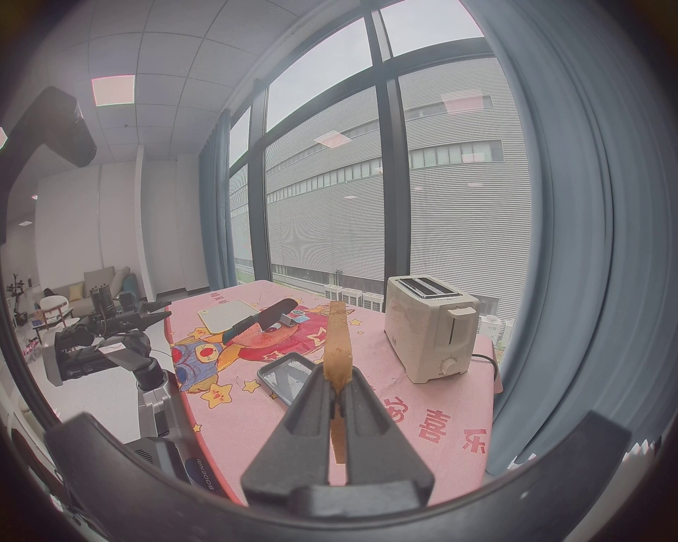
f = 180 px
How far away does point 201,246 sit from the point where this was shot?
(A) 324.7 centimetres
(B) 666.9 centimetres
(A)

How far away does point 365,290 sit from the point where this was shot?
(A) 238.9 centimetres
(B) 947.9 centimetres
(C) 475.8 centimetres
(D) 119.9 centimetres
(D)

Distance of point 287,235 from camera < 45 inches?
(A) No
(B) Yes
(A)

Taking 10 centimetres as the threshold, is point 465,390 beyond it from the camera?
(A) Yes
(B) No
(A)

